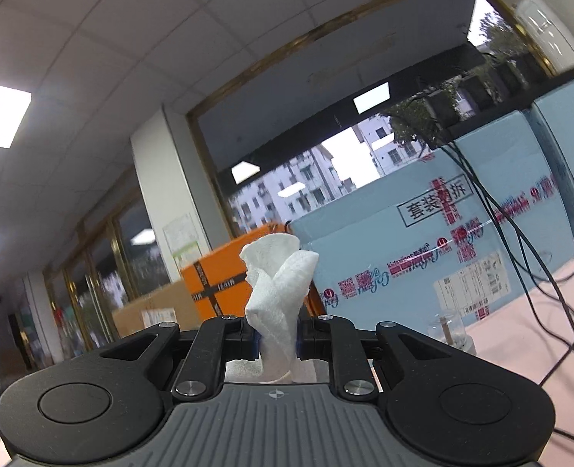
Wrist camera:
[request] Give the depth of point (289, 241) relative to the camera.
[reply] 0.123 metres.
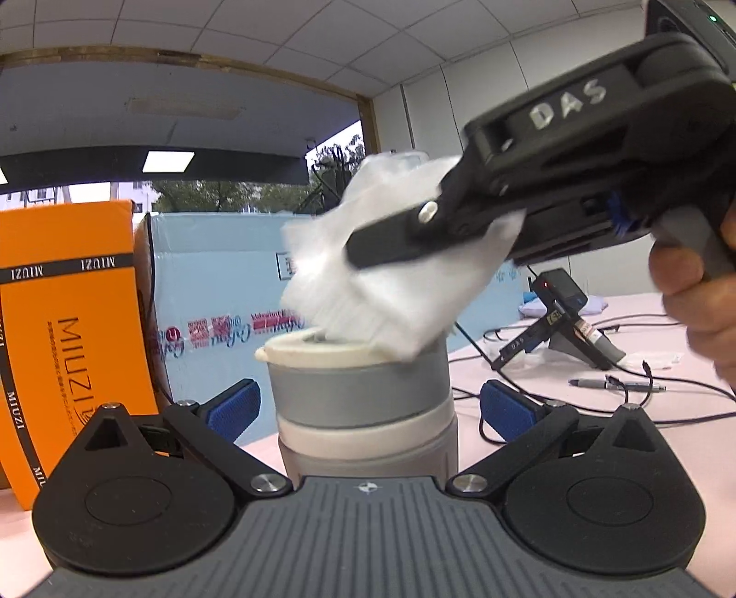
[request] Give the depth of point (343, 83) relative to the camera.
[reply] 2.560 metres.
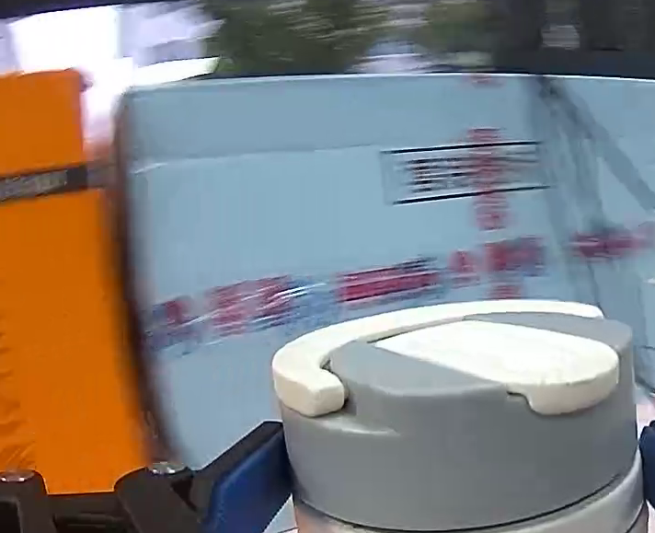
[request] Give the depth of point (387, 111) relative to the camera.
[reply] 0.439 metres.
